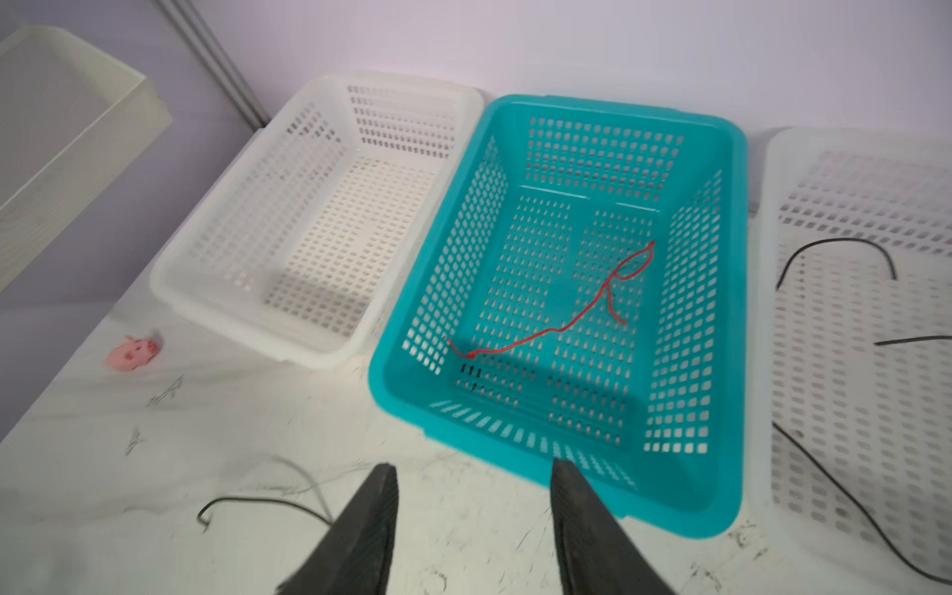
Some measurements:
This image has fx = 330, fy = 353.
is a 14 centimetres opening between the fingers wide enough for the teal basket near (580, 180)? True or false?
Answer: False
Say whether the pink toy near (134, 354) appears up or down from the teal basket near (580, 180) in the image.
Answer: Down
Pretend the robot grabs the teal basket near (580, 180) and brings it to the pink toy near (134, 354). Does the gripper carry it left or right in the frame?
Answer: Left
